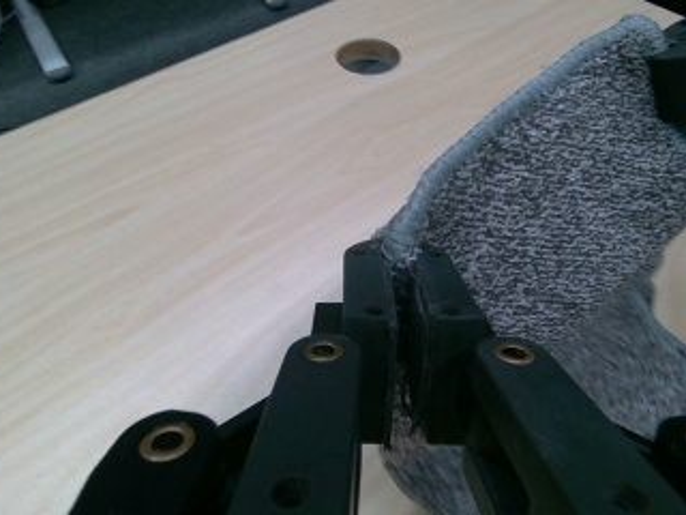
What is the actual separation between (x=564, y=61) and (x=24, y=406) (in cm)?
24.6

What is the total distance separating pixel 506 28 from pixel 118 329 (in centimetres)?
36.8

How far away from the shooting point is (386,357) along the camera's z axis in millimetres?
79

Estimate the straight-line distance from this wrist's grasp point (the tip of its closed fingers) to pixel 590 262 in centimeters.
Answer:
6.0

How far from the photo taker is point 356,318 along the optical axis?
3.11 inches

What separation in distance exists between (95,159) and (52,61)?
56.88 inches

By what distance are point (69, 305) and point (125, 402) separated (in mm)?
64

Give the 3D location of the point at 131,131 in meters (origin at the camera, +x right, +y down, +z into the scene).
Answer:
(-0.140, -0.083, 0.312)

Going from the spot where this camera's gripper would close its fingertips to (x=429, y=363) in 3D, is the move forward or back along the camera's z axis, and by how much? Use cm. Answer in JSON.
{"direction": "back", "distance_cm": 3.4}

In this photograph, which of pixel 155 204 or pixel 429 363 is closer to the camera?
pixel 429 363

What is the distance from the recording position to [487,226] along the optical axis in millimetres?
111

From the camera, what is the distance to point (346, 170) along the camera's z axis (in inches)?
11.37

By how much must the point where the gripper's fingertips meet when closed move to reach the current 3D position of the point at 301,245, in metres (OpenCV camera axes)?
(-0.035, -0.014, 0.143)

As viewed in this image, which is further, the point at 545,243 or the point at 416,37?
the point at 416,37

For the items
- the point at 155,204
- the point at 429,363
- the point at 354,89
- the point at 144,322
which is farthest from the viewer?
the point at 354,89

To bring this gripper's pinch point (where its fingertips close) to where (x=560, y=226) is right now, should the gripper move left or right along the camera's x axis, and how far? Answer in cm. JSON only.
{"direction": "right", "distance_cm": 4.5}

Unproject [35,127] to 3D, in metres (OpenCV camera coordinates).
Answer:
(-0.206, -0.087, 0.315)

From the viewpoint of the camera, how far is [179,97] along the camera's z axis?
1.091 ft

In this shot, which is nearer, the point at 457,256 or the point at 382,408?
the point at 382,408

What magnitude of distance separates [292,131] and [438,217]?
226 millimetres

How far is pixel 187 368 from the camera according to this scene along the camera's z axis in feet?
0.71

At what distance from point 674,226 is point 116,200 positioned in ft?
0.90

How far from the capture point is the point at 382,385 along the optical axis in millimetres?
80

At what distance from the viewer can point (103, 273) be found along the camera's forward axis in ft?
0.81

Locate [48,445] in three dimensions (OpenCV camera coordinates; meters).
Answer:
(-0.124, 0.079, 0.198)

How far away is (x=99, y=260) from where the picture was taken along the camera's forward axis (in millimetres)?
252

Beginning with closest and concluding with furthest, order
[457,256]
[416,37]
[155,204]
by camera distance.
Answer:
1. [457,256]
2. [155,204]
3. [416,37]
